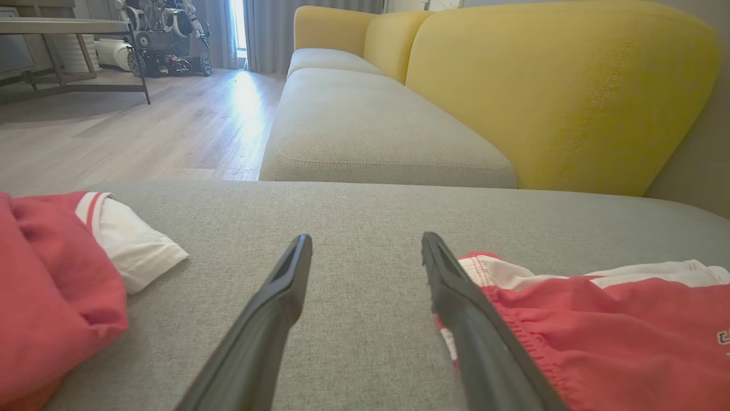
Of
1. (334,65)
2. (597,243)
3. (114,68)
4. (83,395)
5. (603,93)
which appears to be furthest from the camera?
(114,68)

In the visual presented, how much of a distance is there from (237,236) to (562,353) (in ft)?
0.842

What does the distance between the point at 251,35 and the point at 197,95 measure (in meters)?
1.451

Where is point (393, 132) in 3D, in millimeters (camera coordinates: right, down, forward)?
(62, -190, 615)

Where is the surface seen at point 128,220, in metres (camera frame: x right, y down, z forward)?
(-0.191, 0.002, 0.219)

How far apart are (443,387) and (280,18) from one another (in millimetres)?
3749

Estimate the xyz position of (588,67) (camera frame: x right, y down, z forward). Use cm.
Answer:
(42.4, -28.6, 50.9)

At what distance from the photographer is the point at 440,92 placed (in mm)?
1075

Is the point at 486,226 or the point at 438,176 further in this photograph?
the point at 438,176

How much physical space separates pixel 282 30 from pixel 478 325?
3761mm

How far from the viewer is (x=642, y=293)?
0.666 ft

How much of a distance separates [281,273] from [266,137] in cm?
157.2

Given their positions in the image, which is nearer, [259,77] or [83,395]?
[83,395]

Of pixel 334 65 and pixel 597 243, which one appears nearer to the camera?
pixel 597 243

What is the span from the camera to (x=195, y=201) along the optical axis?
0.300 meters

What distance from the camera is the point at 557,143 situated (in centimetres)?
57.9

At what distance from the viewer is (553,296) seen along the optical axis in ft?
0.638

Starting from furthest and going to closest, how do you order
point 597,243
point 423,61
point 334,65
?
point 334,65 > point 423,61 > point 597,243

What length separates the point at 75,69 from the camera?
2108mm

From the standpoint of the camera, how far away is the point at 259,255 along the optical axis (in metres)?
0.232

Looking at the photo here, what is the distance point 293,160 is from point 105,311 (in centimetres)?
41.3

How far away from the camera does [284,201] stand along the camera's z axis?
1.040ft

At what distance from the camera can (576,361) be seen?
0.506ft
